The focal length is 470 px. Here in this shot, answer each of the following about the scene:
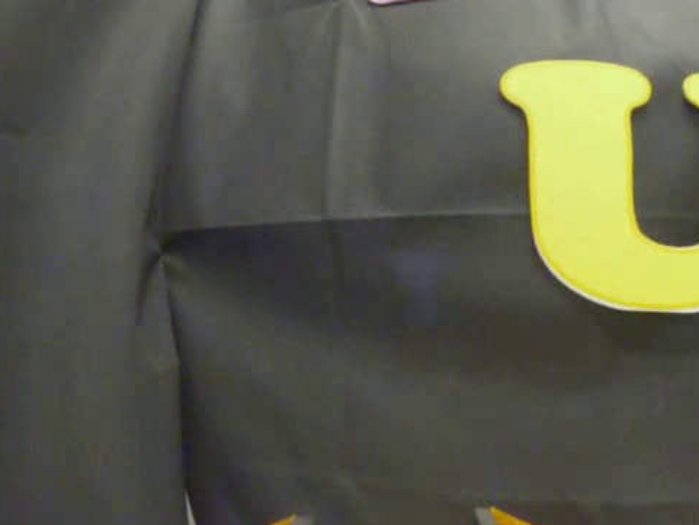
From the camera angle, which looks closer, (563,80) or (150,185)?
(563,80)

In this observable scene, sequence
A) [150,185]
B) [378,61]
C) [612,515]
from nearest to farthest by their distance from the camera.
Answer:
[612,515] → [378,61] → [150,185]

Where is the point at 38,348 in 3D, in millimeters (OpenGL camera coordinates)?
(-444, -118, -538)

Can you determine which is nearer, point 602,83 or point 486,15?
point 602,83

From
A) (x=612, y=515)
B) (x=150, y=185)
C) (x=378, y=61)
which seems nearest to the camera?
(x=612, y=515)

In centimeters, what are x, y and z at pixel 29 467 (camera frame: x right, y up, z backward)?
(-47.0, -30.4, -48.0)

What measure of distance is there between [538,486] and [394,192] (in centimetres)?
47.9

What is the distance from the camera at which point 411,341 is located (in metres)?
0.575

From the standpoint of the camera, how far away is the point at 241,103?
2.373 ft

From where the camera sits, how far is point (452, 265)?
0.556 m

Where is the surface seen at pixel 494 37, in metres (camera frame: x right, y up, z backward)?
(0.186, 0.359, -0.544)

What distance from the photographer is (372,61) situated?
0.624 meters

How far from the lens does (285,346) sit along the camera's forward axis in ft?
2.150

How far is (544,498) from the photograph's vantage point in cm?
49.7

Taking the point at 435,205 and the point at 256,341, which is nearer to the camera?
the point at 435,205

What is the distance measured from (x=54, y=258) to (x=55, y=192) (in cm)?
10.8

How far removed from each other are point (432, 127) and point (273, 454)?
0.597m

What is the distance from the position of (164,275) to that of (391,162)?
0.434 m

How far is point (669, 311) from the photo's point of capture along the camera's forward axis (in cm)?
43.4

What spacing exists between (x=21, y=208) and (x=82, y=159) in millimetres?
134

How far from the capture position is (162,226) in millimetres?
749

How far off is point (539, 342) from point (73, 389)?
25.61 inches

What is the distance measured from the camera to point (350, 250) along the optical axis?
2.016 ft
